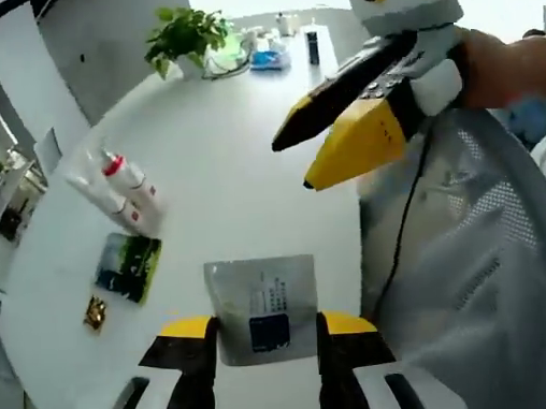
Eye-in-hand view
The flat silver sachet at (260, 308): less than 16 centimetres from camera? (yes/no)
Yes
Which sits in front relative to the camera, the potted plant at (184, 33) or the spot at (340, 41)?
The potted plant at (184, 33)
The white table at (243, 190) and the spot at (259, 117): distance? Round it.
23 centimetres
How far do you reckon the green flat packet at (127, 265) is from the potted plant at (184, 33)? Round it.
89 centimetres
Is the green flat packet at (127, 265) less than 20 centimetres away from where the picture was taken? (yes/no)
No
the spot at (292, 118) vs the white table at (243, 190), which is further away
The white table at (243, 190)
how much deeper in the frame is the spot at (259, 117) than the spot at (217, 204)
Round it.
14 centimetres
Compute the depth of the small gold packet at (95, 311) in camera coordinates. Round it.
28 centimetres
